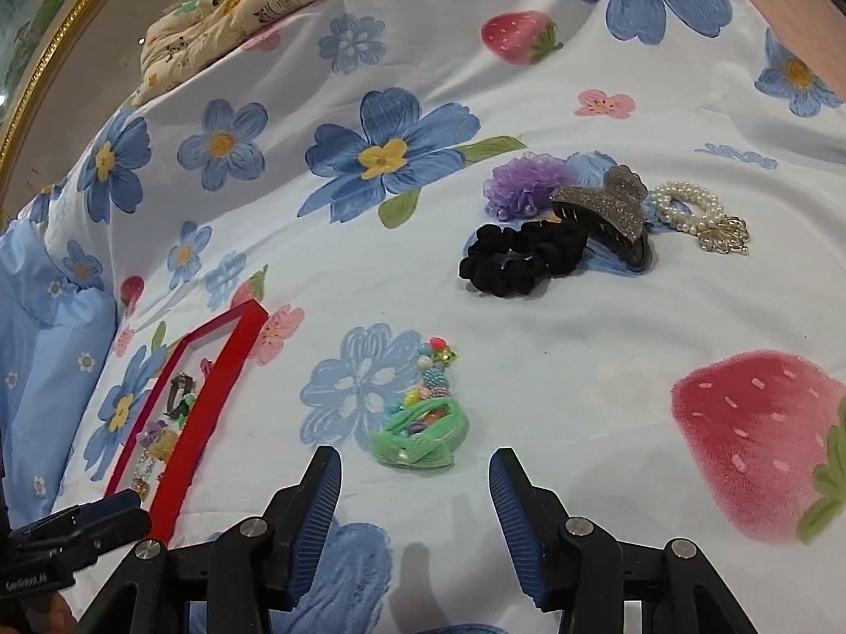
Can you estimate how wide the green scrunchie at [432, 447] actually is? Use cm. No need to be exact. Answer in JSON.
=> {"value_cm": 5}
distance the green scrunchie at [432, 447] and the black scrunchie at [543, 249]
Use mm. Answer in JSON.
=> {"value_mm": 135}
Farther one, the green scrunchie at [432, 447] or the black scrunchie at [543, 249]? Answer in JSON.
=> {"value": "black scrunchie"}
